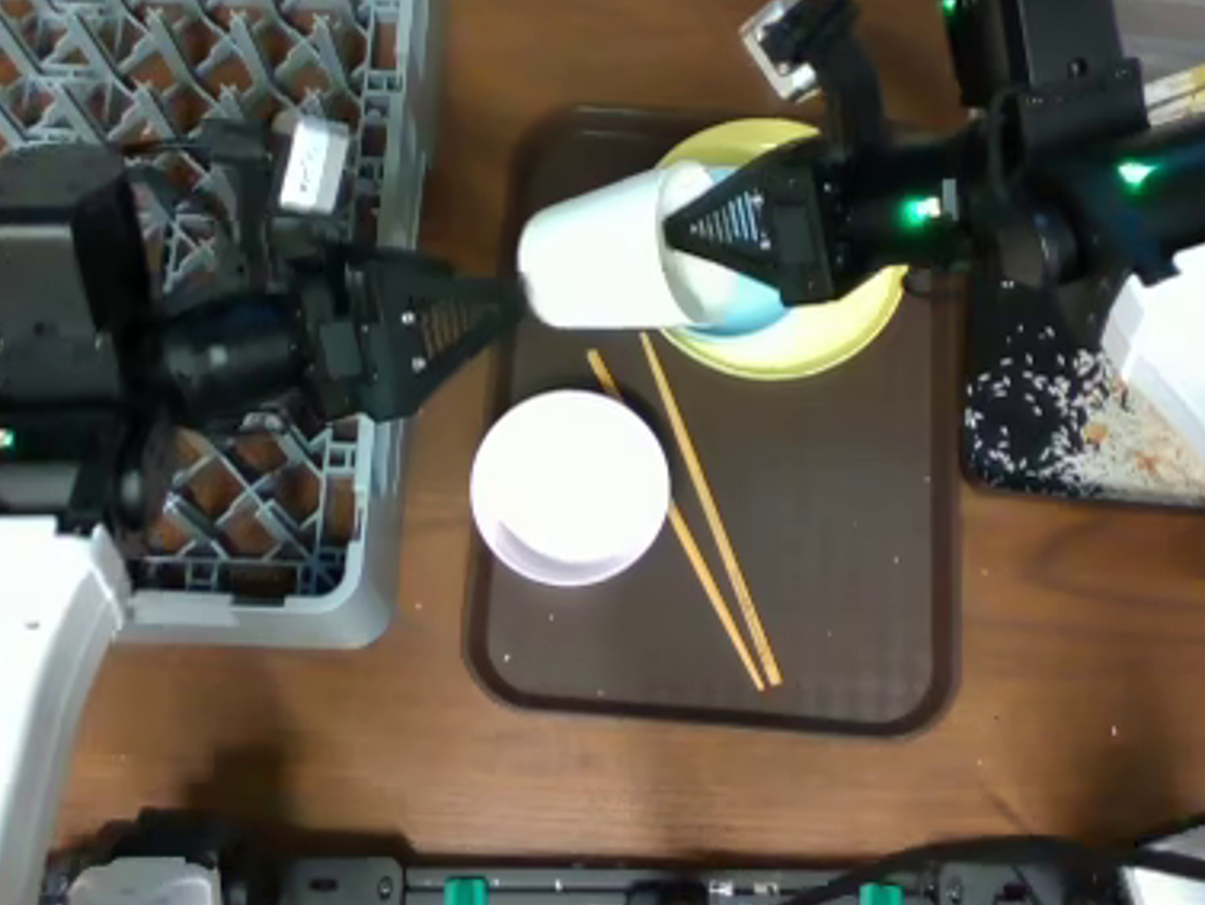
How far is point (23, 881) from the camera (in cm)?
47.0
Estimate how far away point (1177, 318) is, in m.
0.489
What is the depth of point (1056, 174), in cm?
52.6
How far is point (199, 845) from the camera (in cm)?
68.7
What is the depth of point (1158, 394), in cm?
51.5
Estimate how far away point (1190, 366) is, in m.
0.489
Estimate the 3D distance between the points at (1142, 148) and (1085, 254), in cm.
4.4
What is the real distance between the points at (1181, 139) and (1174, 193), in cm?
2.6
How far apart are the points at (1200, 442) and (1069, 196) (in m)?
0.097
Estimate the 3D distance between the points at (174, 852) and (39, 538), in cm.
23.4
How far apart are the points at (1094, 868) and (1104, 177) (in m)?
0.374
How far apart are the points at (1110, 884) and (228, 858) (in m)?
0.422
